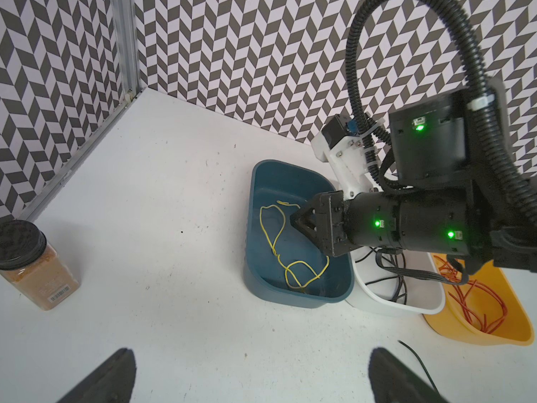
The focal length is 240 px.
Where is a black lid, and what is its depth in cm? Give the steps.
Position in the image: (14, 242)
Endpoints: (2, 223), (24, 267)
Size in the image = sqrt((24 - 2)**2 + (267 - 223)**2) = 49 px
True size ~ 4.9 cm
Distance = focal length * true size / size in the image = 240 * 4.9 / 49 = 24.0 cm
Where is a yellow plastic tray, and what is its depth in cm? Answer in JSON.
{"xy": [449, 324], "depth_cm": 38.7}
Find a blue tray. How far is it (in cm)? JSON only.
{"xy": [280, 181], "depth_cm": 49.3}
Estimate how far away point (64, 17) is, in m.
0.374
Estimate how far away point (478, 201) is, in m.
0.176
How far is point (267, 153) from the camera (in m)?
0.607
